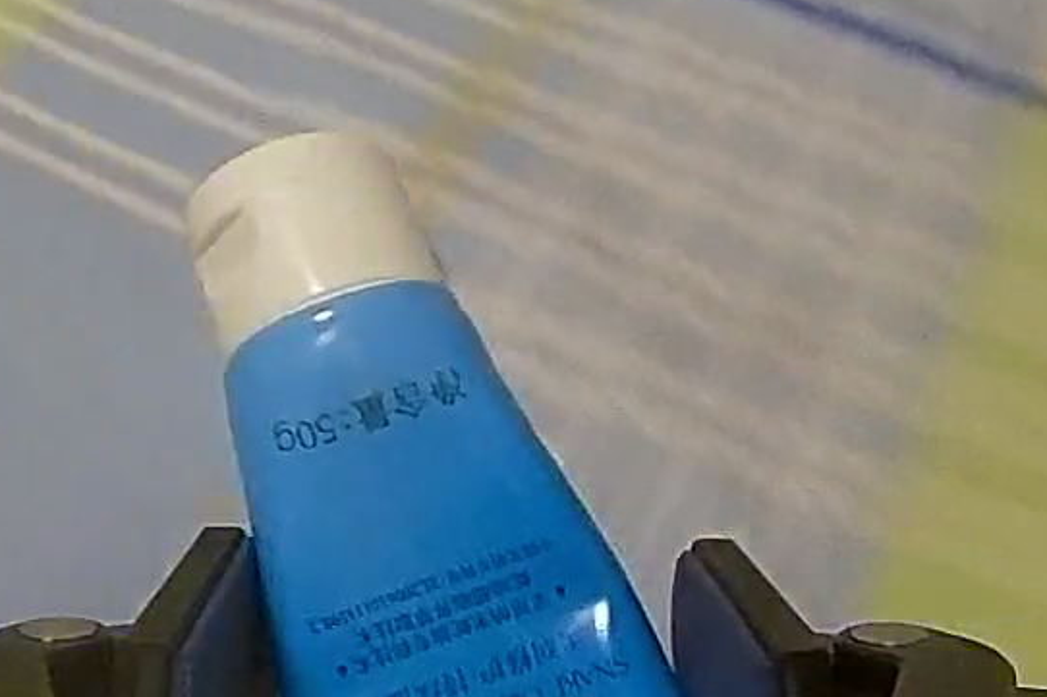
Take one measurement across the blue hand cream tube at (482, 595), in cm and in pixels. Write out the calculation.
True size ≈ 3.2 cm
Opposite edges: (280, 681), (604, 544)
Size in the image = √((604 − 280)² + (681 − 544)²) = 352 px
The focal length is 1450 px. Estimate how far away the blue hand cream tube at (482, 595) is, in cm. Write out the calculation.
Distance = focal length × true size / size in the image = 1450 × 3.2 / 352 = 13.2 cm
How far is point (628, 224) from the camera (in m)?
0.19
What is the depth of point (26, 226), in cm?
19.3
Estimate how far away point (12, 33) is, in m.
0.21
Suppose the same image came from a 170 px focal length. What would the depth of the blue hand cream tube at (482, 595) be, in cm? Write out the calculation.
Distance = focal length × true size / size in the image = 170 × 3.2 / 352 = 1.5 cm
